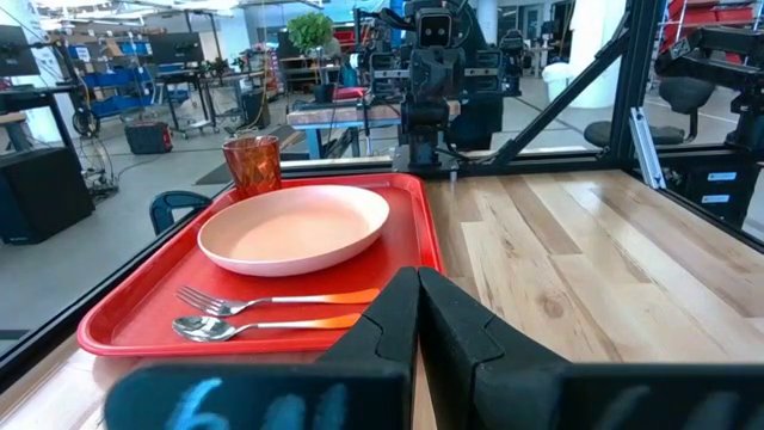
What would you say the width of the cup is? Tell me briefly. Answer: Somewhere near 8.0 cm.
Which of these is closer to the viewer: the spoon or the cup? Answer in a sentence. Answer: The spoon sits closer.
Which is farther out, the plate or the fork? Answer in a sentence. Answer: It would be the plate.
